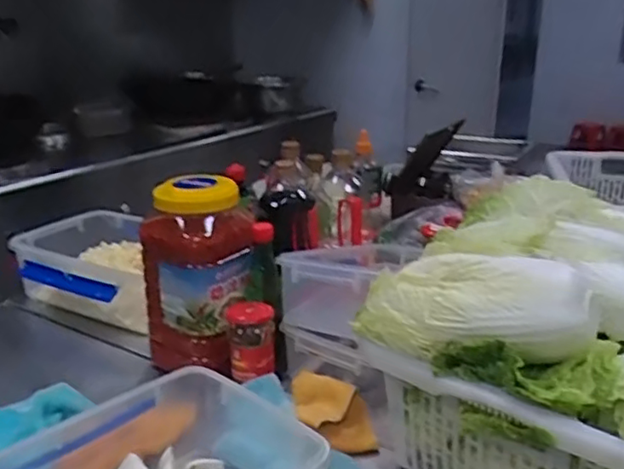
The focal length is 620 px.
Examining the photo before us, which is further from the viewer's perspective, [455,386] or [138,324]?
[138,324]

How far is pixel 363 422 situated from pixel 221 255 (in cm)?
29.7

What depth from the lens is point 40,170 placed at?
2.156m

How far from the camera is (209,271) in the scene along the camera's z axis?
2.810ft

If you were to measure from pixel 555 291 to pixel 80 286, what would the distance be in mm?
792

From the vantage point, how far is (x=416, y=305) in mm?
629

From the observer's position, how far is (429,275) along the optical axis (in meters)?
0.647

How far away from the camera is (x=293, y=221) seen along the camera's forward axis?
1038 millimetres

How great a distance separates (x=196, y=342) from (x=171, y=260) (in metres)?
0.125

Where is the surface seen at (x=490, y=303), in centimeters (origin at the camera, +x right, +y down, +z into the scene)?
(17.0, 6.6, 59.4)

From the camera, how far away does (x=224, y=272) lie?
0.879 metres

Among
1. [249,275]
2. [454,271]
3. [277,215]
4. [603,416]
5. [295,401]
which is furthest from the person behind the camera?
[277,215]

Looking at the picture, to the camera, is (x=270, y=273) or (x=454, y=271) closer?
(x=454, y=271)

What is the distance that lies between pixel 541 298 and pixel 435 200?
727 mm

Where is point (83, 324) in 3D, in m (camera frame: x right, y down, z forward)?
(-0.407, 0.159, 1.109)

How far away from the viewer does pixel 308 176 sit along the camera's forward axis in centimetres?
119.6

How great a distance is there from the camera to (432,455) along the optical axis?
27.47 inches

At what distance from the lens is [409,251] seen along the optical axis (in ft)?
3.624

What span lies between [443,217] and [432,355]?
25.23 inches

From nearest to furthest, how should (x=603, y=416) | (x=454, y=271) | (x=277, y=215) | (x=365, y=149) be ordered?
(x=603, y=416)
(x=454, y=271)
(x=277, y=215)
(x=365, y=149)

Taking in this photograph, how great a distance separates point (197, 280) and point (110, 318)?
31.3cm

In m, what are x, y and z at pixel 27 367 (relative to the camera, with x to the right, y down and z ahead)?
(-0.446, 0.209, 0.979)

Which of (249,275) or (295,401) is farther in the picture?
(249,275)
